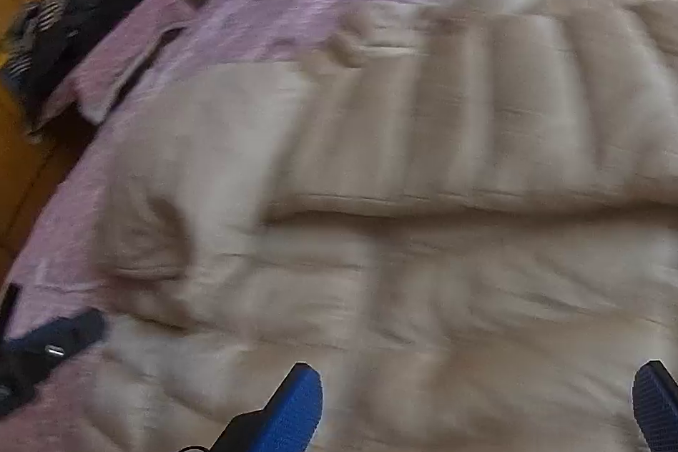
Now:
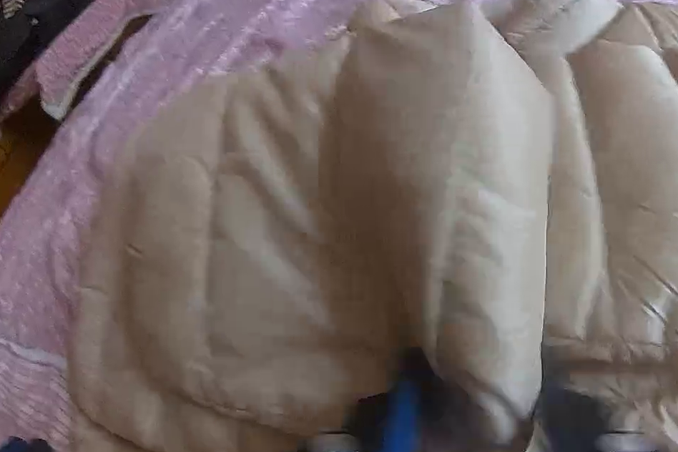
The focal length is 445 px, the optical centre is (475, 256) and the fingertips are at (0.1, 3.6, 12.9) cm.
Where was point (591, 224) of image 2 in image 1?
[474, 121]
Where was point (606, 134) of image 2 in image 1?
[498, 68]
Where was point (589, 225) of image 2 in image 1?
[472, 122]
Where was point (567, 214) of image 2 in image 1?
[454, 118]
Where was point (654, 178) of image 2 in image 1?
[517, 91]
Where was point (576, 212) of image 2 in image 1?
[464, 116]
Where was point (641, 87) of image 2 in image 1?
[524, 38]
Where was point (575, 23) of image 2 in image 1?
[500, 6]
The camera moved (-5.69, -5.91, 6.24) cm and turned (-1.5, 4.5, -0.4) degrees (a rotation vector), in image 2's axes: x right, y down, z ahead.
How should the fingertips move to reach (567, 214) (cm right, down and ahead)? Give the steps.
Match in image 1: (454, 118)
Lens distortion: small
With the camera's turn undone = (454, 118) rotated by (1.5, -4.5, 0.4) degrees = (419, 104)
Disparity in x = 419 - 567 = -148 px
Pixels from centre = 419 - 475 = -56 px
Depth = (focal length * move right - pixels from centre * move ahead) / disparity = (445 * (-5.69) - (-56) * 6.24) / (-148) = (-2532.05 - (-349.44)) / (-148) = -2182.61 / (-148) = 14.7 cm
Right of the camera = (x - centre x) * depth / focal length = (567 - 475) * 14.7 / 445 = 3.0 cm
Down from the camera = (y - centre y) * depth / focal length = (214 - 256) * 14.7 / 445 = -1.4 cm
Offset = (right, down, depth) - fingertips = (3.0, -1.4, 14.7) - (0.1, 3.6, 12.9) = (2.9, -5.0, 1.8) cm
Between the fingers? no
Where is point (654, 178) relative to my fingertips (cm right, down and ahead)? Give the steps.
Match in image 1: (517, 91)
Lens distortion: significant, but it mostly cancels in the depth
With the camera's turn undone = (517, 91) rotated by (1.5, -4.5, 0.4) degrees = (483, 79)
Disparity in x = 483 - 654 = -171 px
Pixels from centre = 483 - 475 = 8 px
Depth = (focal length * move right - pixels from centre * move ahead) / disparity = (445 * (-5.69) - 8 * 6.24) / (-171) = (-2532.05 - 49.92) / (-171) = -2581.97 / (-171) = 15.1 cm
Right of the camera: about 6.5 cm
Down from the camera: about -2.8 cm
Offset = (right, down, depth) - fingertips = (6.5, -2.8, 15.1) - (0.1, 3.6, 12.9) = (6.4, -6.4, 2.2) cm
Between the fingers? no
